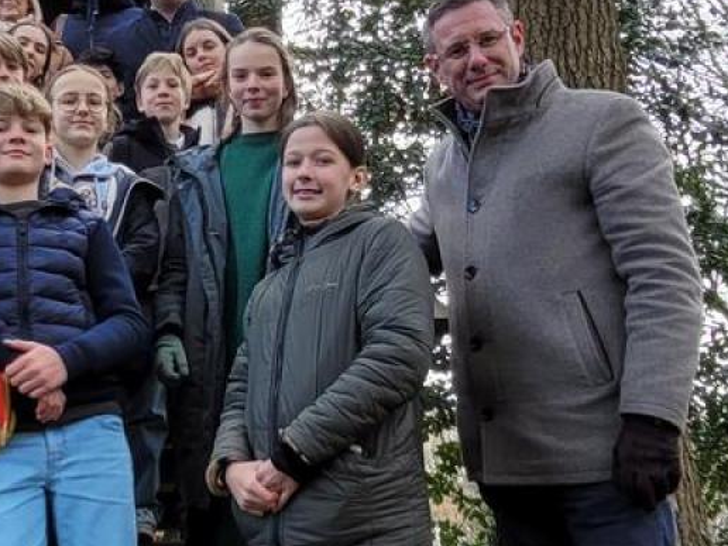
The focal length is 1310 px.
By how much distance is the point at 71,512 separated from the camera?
2.95m

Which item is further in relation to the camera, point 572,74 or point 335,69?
point 335,69

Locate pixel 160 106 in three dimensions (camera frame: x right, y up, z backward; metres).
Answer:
(-0.68, 0.55, -4.38)

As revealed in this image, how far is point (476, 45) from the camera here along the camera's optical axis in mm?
3207

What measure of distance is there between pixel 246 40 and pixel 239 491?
1400 millimetres

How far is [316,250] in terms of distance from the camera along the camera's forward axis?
3.09 m

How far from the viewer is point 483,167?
10.5 ft

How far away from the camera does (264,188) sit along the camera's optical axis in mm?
3677

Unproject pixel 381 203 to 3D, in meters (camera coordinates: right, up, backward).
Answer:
(0.07, 0.32, -6.26)

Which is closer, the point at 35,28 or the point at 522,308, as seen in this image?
the point at 522,308

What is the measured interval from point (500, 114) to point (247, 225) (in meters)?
0.81

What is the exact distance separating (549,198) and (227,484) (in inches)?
38.1

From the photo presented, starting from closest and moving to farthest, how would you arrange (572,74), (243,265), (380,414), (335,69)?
(380,414) < (243,265) < (572,74) < (335,69)

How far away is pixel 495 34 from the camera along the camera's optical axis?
322 cm

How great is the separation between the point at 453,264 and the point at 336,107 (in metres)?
3.53

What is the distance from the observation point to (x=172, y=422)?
142 inches

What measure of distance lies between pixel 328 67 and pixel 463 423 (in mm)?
3788

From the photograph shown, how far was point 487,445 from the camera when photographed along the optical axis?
2966mm

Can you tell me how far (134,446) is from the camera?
3.38 metres

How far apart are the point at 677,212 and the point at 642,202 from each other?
0.28 ft

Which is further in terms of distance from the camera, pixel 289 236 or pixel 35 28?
pixel 35 28

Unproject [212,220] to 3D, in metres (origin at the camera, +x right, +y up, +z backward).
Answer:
(-0.42, 0.14, -3.64)

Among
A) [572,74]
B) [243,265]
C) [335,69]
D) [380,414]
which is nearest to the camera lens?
[380,414]
